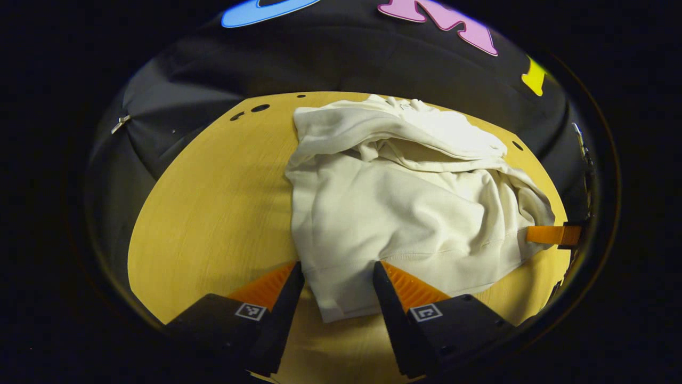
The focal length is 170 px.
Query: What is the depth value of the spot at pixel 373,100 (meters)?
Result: 0.35m
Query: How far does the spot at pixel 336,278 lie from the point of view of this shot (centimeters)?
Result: 13cm
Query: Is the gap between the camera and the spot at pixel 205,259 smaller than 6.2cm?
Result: no
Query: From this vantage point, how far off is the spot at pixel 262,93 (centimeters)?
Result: 44cm
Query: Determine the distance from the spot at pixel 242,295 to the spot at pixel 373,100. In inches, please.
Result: 18in
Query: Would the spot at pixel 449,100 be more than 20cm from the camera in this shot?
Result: yes
